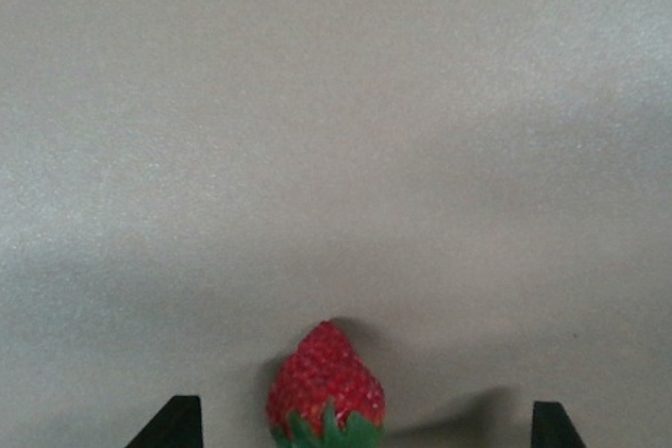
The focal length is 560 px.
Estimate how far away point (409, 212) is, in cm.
16.0
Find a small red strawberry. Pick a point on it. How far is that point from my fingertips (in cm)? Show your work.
Where the fingertips would meet: pixel (367, 431), depth ≈ 16.4 cm
Small red strawberry: pixel (326, 405), depth ≈ 14.4 cm
Ahead = object depth - fingertip depth = 14.4 - 16.4 = -2.0 cm
Right of the fingertips ≈ -0.9 cm
Down from the fingertips ≈ -1.5 cm
Total distance = √(ahead² + right² + down²) = √((-2.0)² + (-0.9)² + (-1.5)²) = 2.7 cm
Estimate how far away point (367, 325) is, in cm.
16.3
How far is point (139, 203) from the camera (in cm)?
16.1
